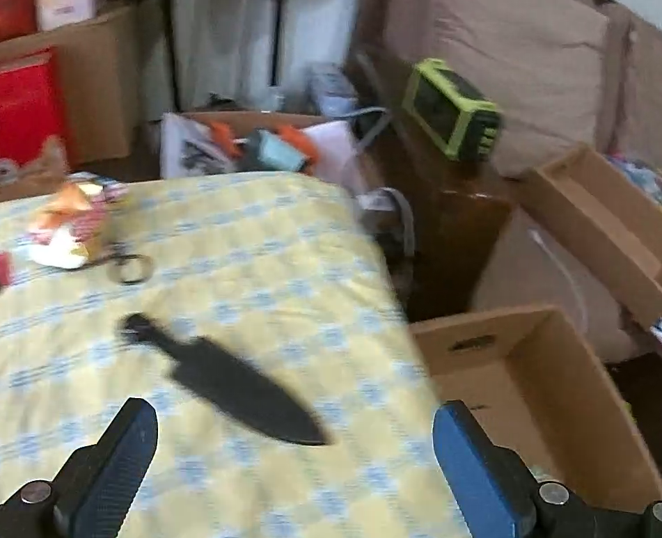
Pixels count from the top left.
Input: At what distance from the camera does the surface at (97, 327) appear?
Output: About 250 millimetres from the camera.
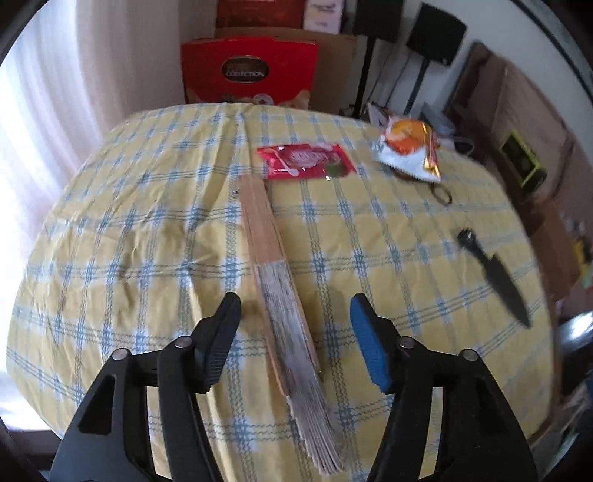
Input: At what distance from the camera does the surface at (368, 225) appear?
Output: About 166 millimetres from the camera.
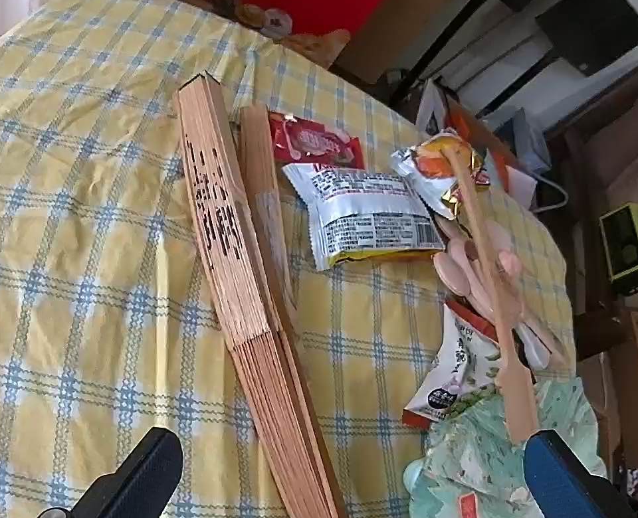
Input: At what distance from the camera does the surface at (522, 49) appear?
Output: About 864 millimetres from the camera.
